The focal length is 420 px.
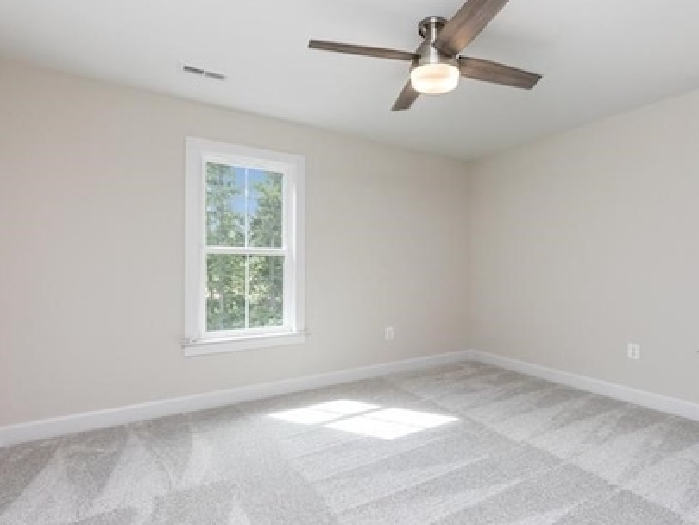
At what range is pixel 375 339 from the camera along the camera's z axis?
4287 millimetres

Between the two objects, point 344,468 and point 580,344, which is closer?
point 344,468

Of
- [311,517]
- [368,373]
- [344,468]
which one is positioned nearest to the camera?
[311,517]

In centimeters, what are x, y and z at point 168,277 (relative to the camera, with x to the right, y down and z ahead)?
(-130, 13, 349)

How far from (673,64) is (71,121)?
3.94 m

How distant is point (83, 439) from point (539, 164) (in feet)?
13.9

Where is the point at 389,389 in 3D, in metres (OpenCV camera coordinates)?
(0.39, 1.17, 3.78)

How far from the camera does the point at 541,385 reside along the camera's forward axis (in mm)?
3586

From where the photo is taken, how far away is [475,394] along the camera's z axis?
3.48 metres

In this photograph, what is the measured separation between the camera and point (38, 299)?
315 cm

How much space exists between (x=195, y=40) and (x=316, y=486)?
254 centimetres

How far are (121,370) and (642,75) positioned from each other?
13.6 feet

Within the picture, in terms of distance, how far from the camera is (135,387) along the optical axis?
11.0ft

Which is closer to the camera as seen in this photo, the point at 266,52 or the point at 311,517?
the point at 311,517

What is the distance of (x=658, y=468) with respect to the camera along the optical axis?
198 centimetres

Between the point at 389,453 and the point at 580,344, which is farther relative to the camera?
the point at 580,344

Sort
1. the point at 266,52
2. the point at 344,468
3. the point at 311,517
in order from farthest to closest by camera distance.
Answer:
the point at 266,52, the point at 344,468, the point at 311,517

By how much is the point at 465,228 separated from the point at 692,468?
3351mm

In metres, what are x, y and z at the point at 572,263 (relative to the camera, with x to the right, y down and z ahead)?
(2.08, 0.01, 3.60)

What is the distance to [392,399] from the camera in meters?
3.49

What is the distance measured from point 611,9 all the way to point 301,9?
156cm

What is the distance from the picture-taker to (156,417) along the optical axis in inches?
132

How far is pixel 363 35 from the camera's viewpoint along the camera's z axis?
2457 millimetres
